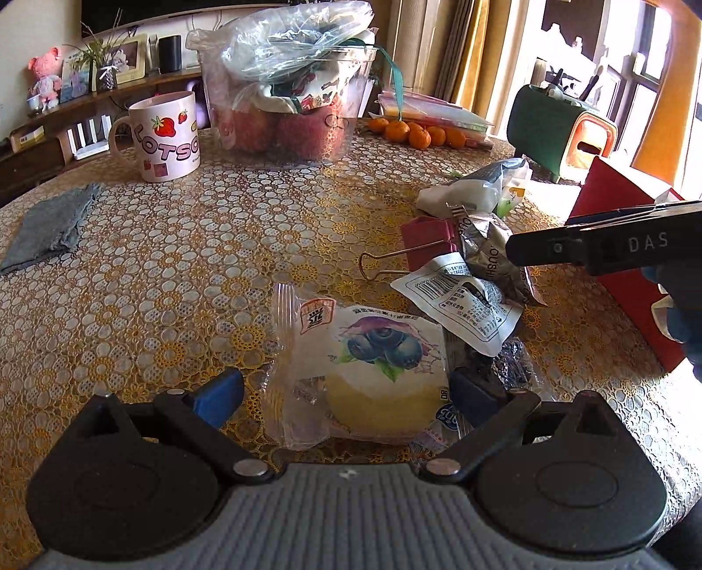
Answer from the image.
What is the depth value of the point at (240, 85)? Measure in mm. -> roughly 292mm
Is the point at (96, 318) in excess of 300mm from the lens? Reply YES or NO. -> NO
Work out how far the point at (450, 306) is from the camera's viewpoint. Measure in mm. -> roughly 166mm
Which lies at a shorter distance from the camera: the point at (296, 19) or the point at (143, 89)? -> the point at (296, 19)
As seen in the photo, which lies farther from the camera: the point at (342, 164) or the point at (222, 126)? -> the point at (342, 164)
